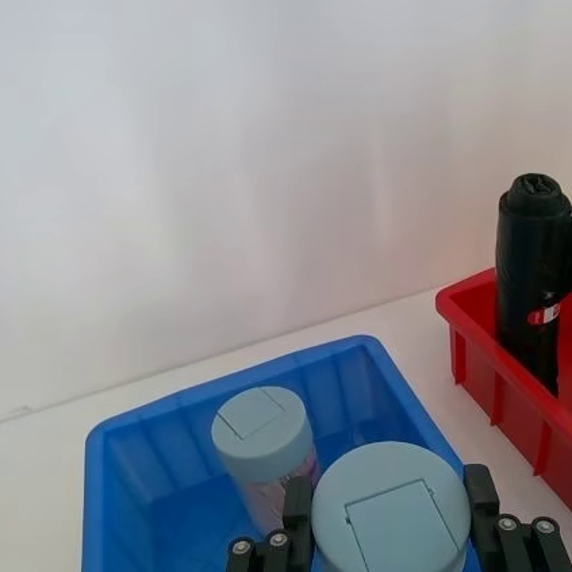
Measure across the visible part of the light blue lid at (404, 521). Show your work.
Real span ≈ 4.8 cm
Opposite edges: (313, 527), (469, 517)
Span in pixels = √((469 − 313)² + (527 − 517)²) = 156 px
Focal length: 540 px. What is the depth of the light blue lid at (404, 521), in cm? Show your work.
Distance from the camera = focal length × real span / span in pixels = 540 × 4.8 / 156 = 16.6 cm
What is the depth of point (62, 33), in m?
0.29
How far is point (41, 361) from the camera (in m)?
0.39
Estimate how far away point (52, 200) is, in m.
0.33
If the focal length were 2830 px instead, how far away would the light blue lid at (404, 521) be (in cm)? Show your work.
Distance from the camera = focal length × real span / span in pixels = 2830 × 4.8 / 156 = 87.1 cm
